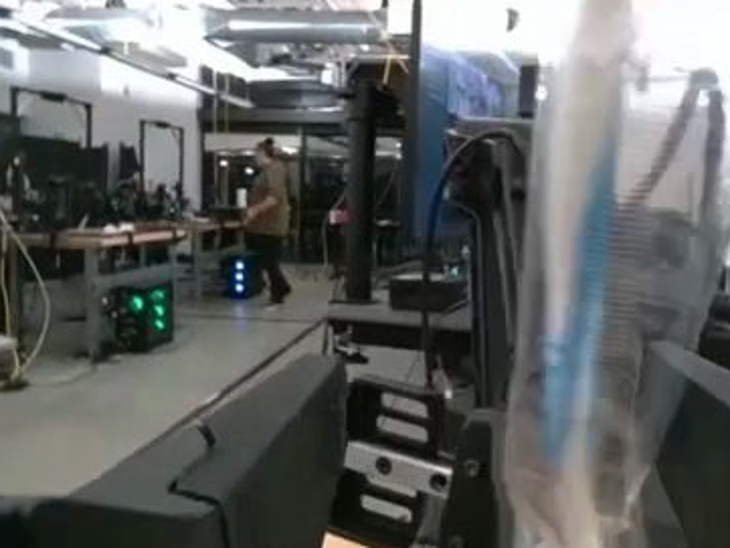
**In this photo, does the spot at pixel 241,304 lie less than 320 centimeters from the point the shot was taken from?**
no

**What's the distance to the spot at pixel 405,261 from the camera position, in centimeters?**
about 116.7 centimeters

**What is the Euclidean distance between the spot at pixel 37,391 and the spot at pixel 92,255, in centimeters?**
about 103.6 centimeters

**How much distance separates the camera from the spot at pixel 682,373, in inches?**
about 3.5 inches

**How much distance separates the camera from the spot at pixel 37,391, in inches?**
about 145.9 inches

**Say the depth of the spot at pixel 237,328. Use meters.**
about 5.172 meters

